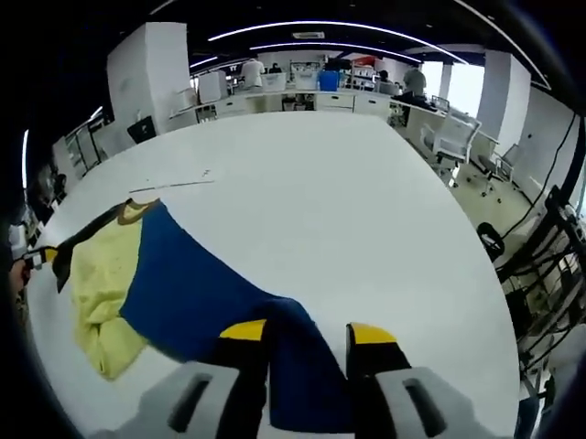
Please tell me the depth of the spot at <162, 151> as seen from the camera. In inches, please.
The camera sees the spot at <162, 151> at a depth of 20.9in.
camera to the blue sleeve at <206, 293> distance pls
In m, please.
The blue sleeve at <206, 293> lies at roughly 0.170m from the camera.
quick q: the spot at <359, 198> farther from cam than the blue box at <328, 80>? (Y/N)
N.
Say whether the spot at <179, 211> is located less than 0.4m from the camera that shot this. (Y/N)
Y.
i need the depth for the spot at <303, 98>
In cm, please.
The spot at <303, 98> is at a depth of 394.9cm.
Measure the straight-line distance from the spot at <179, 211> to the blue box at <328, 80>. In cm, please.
Going straight from the spot at <179, 211> to the blue box at <328, 80> covers 223.4cm.
